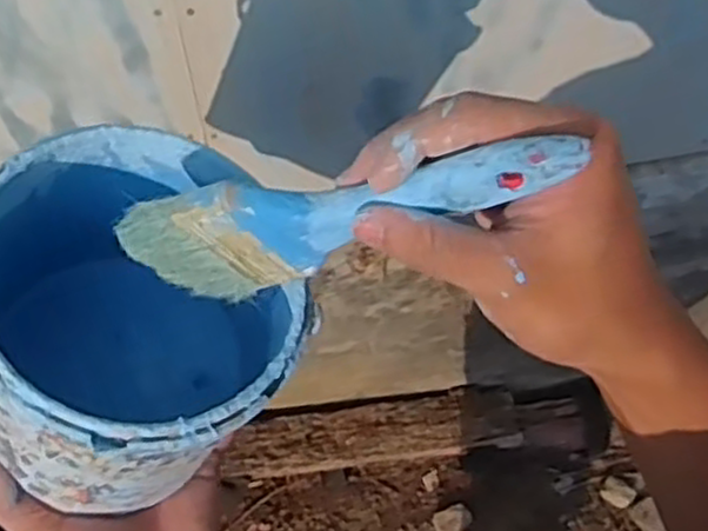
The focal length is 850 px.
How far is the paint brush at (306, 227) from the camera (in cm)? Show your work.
Edges: (139, 265), (592, 151)
Actual size across the line of sight ≈ 18.9 cm
Apparent size = √((592 − 139)² + (265 − 151)²) = 467 px
Distance = focal length × actual size / apparent size = 850 × 18.9 / 467 = 34.4 cm
